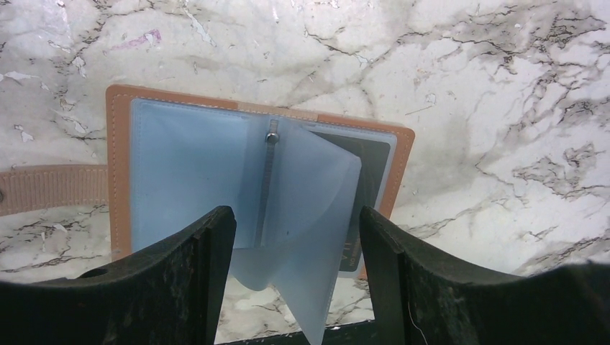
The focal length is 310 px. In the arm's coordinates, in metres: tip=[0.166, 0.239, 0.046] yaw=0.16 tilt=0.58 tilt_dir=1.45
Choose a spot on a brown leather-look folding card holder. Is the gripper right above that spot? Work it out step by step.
Brown leather-look folding card holder: pixel (183, 169)
Where the gripper would land: (292, 204)
Error right in the picture: about -0.054 m
Error up in the picture: about 0.018 m
Picture right, in the arm's axes = (cos(yaw), sin(yaw)) = (cos(0.16), sin(0.16)) = (0.987, 0.159)
Picture up, in the arm's axes = (-sin(yaw), cos(yaw)) = (-0.159, 0.987)
Move = error right * picture right + error up * picture up = -0.054 * (0.987, 0.159) + 0.018 * (-0.159, 0.987) = (-0.056, 0.009) m
Goal = tip + move = (0.166, 0.239) + (-0.056, 0.009) = (0.110, 0.248) m
Distance to move = sqrt((-0.056)^2 + 0.009^2) = 0.057 m
Lined up (within 0.02 m)? 0.057 >= 0.02, so no
